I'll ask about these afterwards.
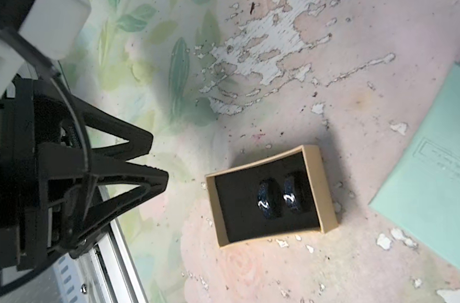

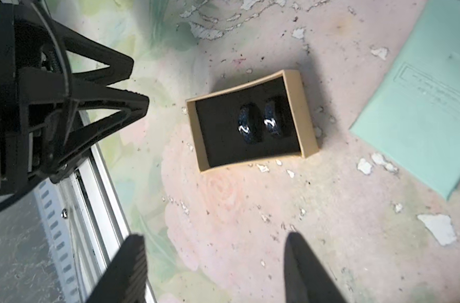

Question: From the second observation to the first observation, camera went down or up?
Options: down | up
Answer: up

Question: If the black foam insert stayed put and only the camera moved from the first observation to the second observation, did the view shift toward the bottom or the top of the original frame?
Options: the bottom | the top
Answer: the bottom

